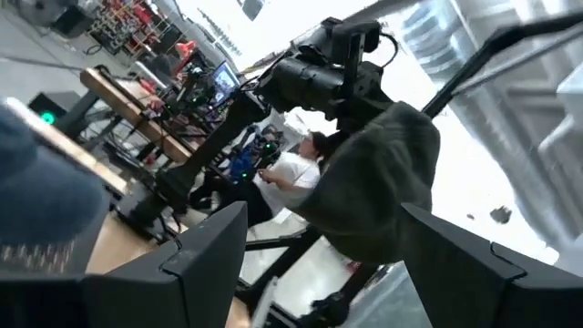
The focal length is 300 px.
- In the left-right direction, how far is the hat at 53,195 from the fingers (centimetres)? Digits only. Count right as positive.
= -24.0
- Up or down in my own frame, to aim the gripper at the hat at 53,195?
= down
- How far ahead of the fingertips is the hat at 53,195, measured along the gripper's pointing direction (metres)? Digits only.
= 0.156
